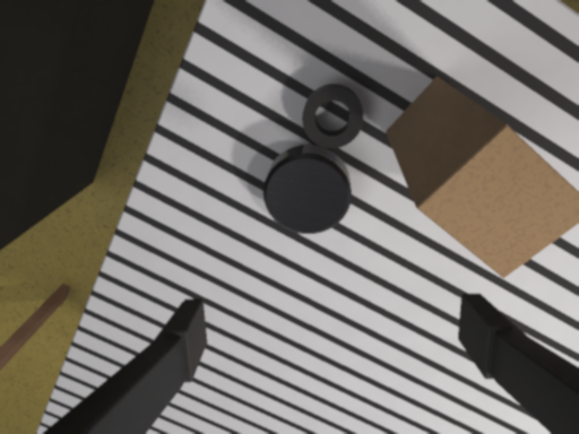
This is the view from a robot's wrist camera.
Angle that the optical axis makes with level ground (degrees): 62
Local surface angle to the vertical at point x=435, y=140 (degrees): 0
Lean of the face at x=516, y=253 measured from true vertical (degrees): 90
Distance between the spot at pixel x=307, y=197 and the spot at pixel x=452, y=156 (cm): 16.7
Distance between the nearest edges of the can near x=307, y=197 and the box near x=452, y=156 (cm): 4.8
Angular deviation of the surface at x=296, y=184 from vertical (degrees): 90
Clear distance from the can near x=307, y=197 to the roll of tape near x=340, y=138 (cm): 0.4
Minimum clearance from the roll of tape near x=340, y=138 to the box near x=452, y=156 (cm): 2.5
